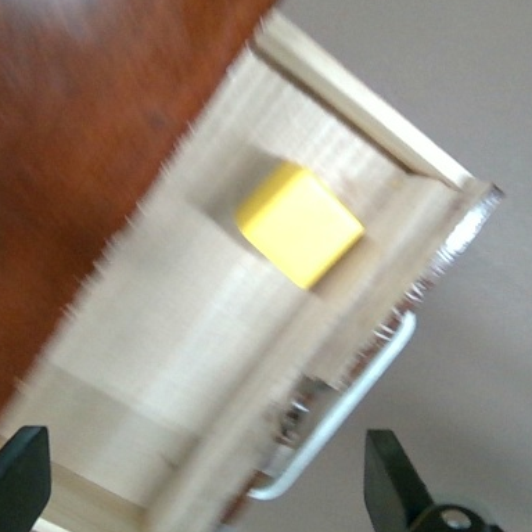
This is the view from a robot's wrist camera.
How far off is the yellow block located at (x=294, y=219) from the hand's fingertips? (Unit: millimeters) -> 158 mm
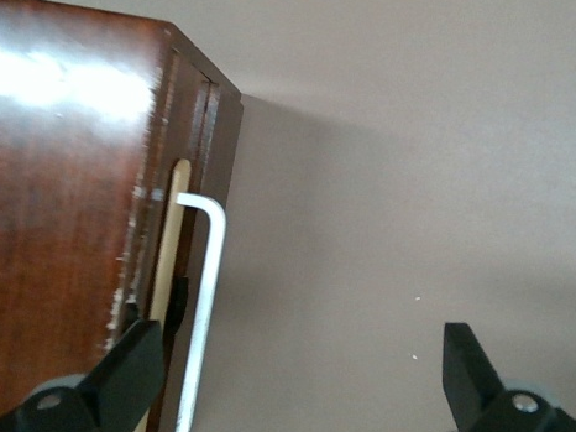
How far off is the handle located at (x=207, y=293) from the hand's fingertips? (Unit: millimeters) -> 150 mm
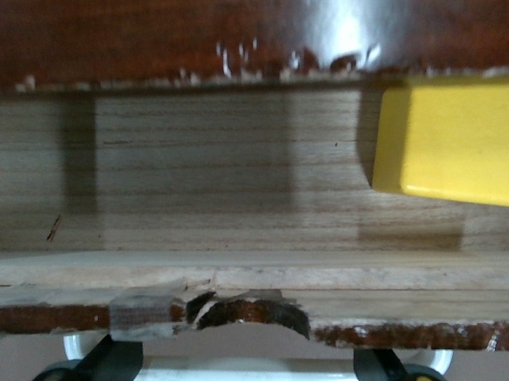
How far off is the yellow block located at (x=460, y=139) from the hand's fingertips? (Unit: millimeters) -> 124 mm
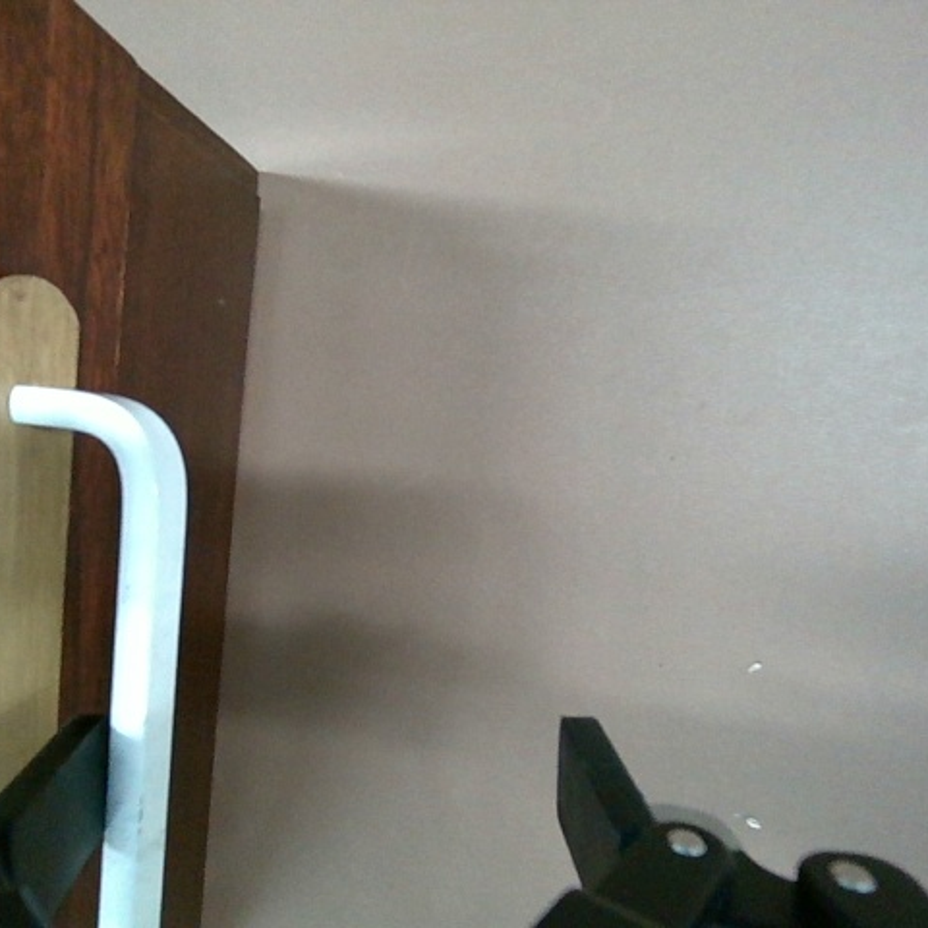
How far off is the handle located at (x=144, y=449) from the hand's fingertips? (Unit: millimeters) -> 79 mm
